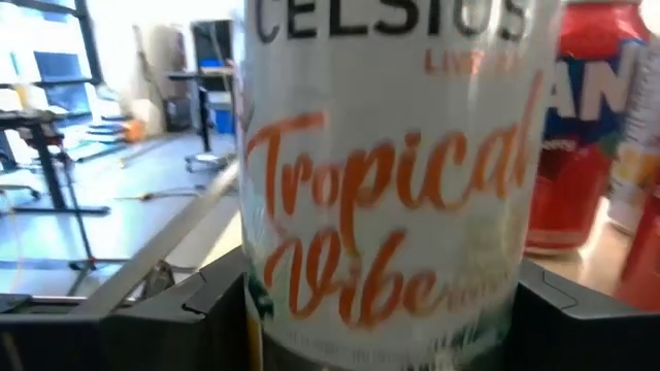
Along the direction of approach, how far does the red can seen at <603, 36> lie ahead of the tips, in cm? Around 7 centimeters to go.
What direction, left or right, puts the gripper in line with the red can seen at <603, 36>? That's right.
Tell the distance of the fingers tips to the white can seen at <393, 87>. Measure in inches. Estimated at 3 inches.
